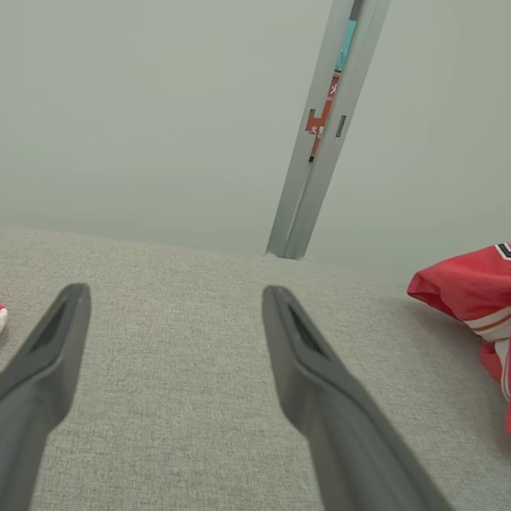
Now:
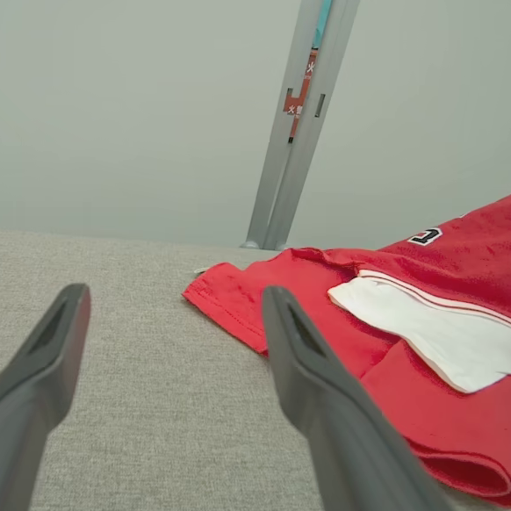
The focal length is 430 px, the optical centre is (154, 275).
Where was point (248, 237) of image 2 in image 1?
[268, 247]
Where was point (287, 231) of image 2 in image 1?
[306, 244]
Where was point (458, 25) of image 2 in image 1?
[476, 53]
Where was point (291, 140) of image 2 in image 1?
[311, 159]
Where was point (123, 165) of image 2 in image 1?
[152, 176]
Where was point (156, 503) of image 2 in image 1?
[185, 458]
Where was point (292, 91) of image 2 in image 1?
[315, 112]
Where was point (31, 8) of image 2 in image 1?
[75, 29]
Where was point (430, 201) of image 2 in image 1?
[447, 221]
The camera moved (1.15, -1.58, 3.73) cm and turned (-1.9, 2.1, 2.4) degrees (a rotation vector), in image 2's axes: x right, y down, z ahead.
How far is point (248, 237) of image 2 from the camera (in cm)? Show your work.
In image 1: (268, 247)
Lens distortion: small
Without the rotation = (268, 247) rotated by (1.9, -2.1, -2.4) degrees = (250, 229)
Parallax in y = 229 - 237 = -8 px, too small to triangulate
Depth by eye ≈ 77.4 cm
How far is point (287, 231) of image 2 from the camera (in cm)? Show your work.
In image 1: (306, 244)
Lens distortion: small
Without the rotation = (306, 244) rotated by (1.9, -2.1, -2.4) degrees = (287, 224)
Parallax in y = 224 - 231 = -7 px, too small to triangulate
Depth by eye ≈ 76.9 cm
